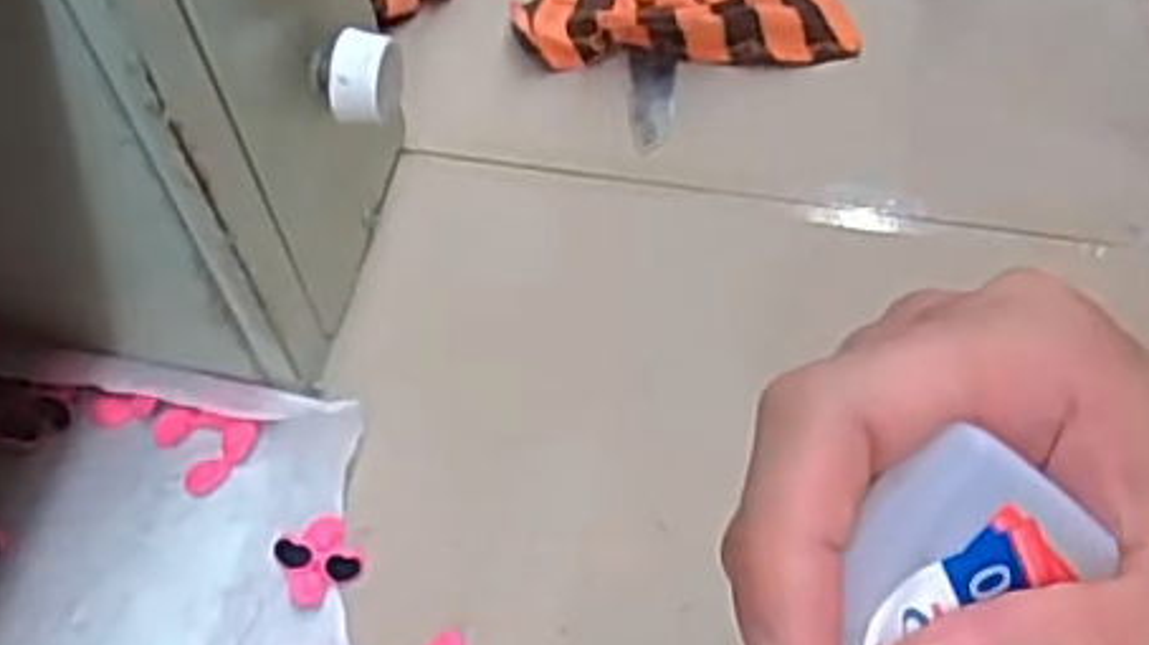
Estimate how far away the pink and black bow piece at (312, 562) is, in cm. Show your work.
Endpoints: (289, 597), (363, 559)
True span ≈ 2.3 cm
Span in the image = √((363 − 289)² + (597 − 559)²) = 83 px
Focal length ≈ 1420 px
Distance from the camera = focal length × true span / span in the image = 1420 × 2.3 / 83 = 39.3 cm
